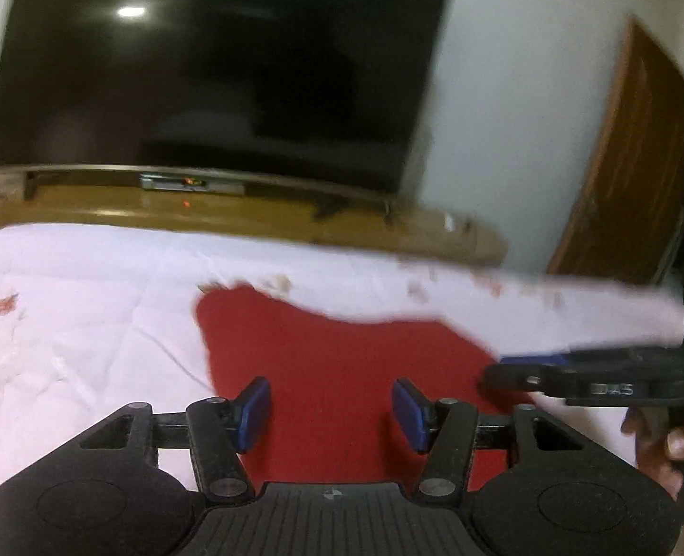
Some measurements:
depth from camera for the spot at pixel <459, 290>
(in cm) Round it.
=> 48
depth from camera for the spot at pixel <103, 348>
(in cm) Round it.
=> 23
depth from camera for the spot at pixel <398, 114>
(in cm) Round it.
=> 82
